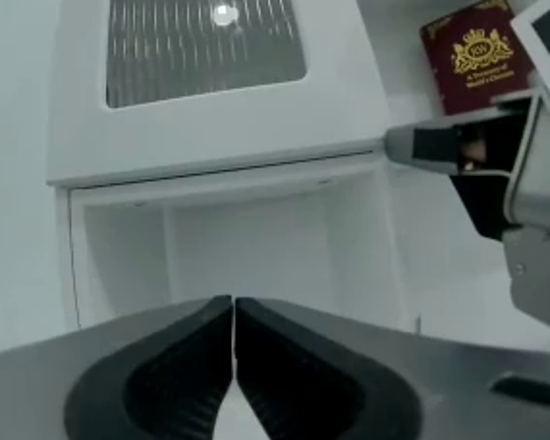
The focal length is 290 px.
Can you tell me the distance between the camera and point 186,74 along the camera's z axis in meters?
0.218

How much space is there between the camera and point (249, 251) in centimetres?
46.7

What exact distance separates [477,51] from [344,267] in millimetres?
405

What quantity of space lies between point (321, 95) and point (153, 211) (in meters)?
0.303

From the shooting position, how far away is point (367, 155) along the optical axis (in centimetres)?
23.7

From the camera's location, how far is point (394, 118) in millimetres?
478

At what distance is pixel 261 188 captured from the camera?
0.834ft

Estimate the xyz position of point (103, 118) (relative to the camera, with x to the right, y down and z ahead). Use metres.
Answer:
(-0.144, -0.081, 0.208)

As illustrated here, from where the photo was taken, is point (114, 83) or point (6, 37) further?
point (6, 37)

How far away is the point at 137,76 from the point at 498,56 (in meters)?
0.521

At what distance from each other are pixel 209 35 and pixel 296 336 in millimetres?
245

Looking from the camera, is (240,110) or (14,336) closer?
(240,110)

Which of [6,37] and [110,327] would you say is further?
[6,37]

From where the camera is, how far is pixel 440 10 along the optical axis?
47.3 centimetres

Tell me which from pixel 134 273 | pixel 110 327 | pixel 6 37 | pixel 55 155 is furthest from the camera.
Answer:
pixel 6 37

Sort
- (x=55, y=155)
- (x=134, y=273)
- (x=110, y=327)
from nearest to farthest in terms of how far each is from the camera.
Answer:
1. (x=110, y=327)
2. (x=55, y=155)
3. (x=134, y=273)

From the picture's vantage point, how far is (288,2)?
0.218m

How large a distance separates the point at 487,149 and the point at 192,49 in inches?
9.18

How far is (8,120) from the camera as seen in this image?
1.453 ft

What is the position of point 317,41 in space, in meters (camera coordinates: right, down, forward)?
(0.040, -0.149, 0.217)

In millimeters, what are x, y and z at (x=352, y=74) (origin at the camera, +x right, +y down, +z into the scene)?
(67, -117, 220)

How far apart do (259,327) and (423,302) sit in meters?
0.495

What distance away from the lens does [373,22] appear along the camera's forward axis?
0.472 meters
